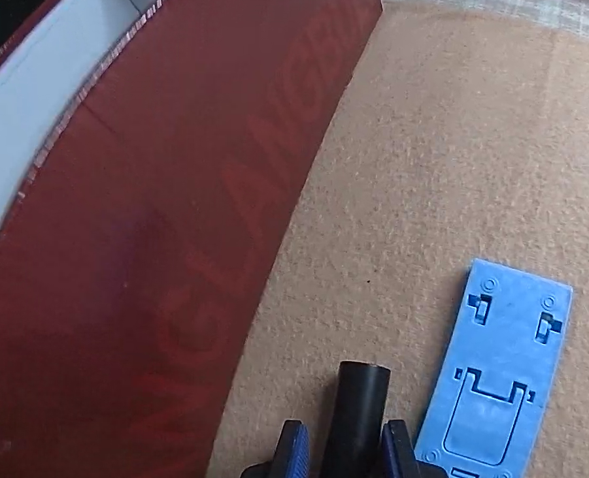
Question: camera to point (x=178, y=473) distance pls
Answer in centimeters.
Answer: 11.7 cm

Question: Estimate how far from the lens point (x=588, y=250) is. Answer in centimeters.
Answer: 12.3 cm

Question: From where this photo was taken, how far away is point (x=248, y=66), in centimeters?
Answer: 12.4 cm

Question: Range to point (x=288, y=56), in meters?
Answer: 0.143 m

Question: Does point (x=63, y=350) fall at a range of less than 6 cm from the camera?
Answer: No

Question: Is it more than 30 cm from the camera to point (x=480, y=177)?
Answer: No

